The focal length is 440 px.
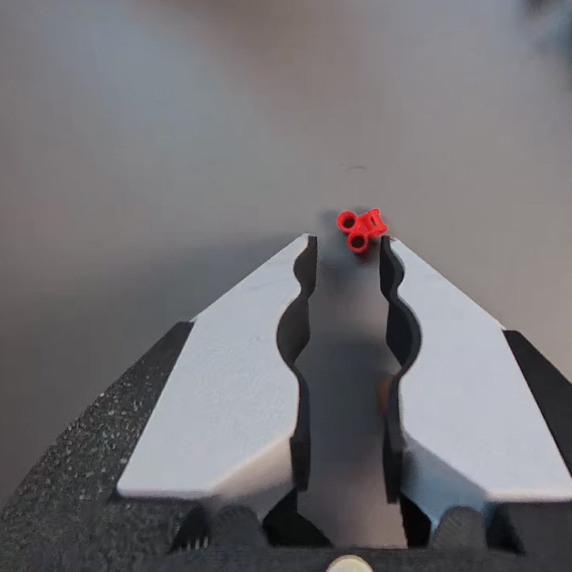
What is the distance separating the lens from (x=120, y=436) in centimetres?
7.6

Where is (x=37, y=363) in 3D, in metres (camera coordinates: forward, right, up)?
(0.192, -0.095, -0.030)

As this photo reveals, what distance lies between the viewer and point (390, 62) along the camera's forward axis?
0.159 metres

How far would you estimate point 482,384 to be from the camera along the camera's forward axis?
0.248ft

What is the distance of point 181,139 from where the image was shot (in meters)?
0.182

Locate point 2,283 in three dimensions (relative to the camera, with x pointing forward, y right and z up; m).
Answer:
(0.200, -0.112, 0.002)

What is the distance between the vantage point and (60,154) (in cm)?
19.7

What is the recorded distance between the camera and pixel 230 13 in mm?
180

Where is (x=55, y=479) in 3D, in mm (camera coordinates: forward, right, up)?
(71, -33, -28)

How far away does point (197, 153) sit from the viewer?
179 millimetres

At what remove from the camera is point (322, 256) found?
16.1 centimetres

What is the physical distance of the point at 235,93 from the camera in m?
0.176
